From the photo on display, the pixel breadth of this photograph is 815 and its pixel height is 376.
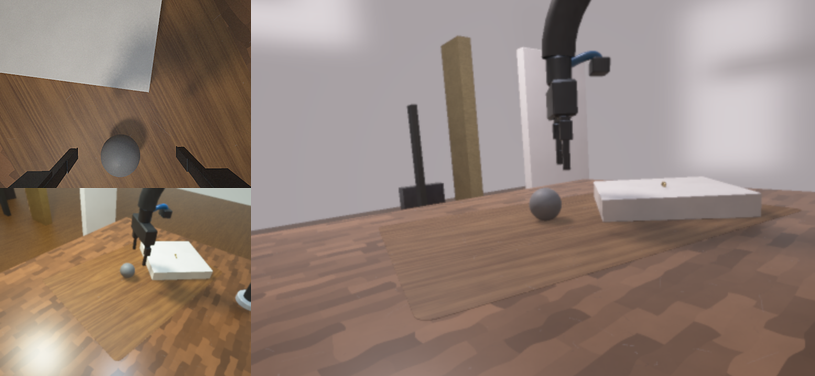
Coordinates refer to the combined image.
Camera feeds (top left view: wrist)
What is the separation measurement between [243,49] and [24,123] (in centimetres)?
37.0

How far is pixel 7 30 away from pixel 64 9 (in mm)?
84

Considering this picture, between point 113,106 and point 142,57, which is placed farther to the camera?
point 113,106

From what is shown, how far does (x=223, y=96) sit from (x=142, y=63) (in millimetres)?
145

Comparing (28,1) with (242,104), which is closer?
(28,1)

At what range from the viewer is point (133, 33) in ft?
0.635

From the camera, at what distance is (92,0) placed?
19.3 cm

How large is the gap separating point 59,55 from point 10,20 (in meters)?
0.081

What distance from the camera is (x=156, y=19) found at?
0.192 metres

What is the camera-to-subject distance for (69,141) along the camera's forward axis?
0.793ft

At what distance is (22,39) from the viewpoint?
19.8cm

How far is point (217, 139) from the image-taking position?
236mm

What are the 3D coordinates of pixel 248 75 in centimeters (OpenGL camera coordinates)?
(19.2, 3.0, -22.9)

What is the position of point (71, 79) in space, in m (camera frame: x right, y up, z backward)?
(-0.073, 0.020, -0.199)

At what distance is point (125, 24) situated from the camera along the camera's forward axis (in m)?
0.193

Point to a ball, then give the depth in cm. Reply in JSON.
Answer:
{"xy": [120, 155], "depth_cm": 18.5}

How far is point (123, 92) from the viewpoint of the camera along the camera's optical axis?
23.5cm
